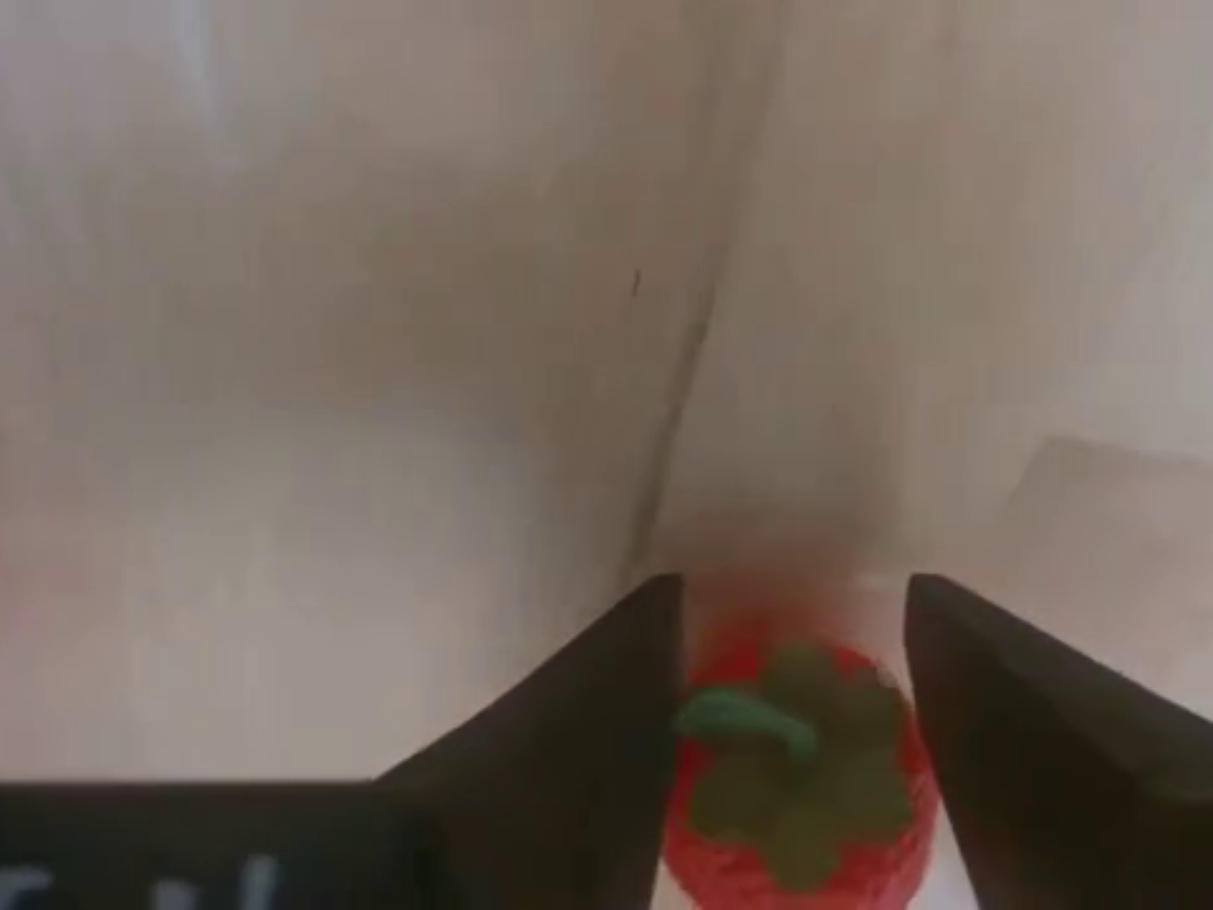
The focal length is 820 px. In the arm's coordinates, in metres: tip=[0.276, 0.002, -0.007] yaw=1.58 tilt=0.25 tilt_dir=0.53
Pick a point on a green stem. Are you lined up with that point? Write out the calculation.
Green stem: pixel (721, 711)
Spot straight below the gripper: (809, 599)
Error right in the picture ≈ -0.014 m
Error up in the picture ≈ -0.002 m
Picture right, in the arm's axes = (cos(yaw), sin(yaw)) = (cos(1.58), sin(1.58)) = (-0.009, 1.000)
Picture up, in the arm's axes = (-sin(yaw), cos(yaw)) = (-1.000, -0.009)
Move = error right × picture right + error up × picture up = -0.014 × (-0.009, 1.000) + (-0.002) × (-1.000, -0.009) = (0.002, -0.014) m
Goal = tip + move = (0.276, 0.002) + (0.002, -0.014) = (0.278, -0.012) m
Distance to move = √(0.002² + (-0.014)²) = 0.014 m
Lined up (within 0.02 m)? 0.014 < 0.02, so yes
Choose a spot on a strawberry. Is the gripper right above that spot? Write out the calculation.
Strawberry: pixel (804, 787)
Spot straight below the gripper: (809, 599)
Error right in the picture ≈ -0.005 m
Error up in the picture ≈ -0.008 m
Picture right, in the arm's axes = (cos(yaw), sin(yaw)) = (cos(1.58), sin(1.58)) = (-0.009, 1.000)
Picture up, in the arm's axes = (-sin(yaw), cos(yaw)) = (-1.000, -0.009)
Move = error right × picture right + error up × picture up = -0.005 × (-0.009, 1.000) + (-0.008) × (-1.000, -0.009) = (0.008, -0.005) m
Goal = tip + move = (0.276, 0.002) + (0.008, -0.005) = (0.284, -0.003) m
Distance to move = √(0.008² + (-0.005)²) = 0.009 m
Lined up (within 0.02 m)? 0.009 < 0.02, so yes
